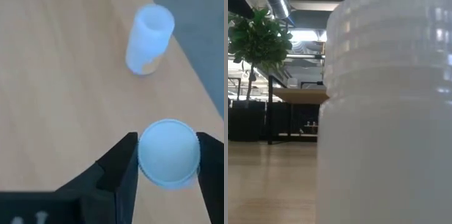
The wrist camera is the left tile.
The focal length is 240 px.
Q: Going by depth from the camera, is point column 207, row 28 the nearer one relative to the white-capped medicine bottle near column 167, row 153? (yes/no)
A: no
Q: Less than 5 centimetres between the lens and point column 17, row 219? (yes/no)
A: yes
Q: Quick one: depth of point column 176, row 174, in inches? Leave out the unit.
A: 3.6
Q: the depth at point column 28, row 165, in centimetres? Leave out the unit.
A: 19.4
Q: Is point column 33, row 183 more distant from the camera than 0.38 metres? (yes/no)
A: no
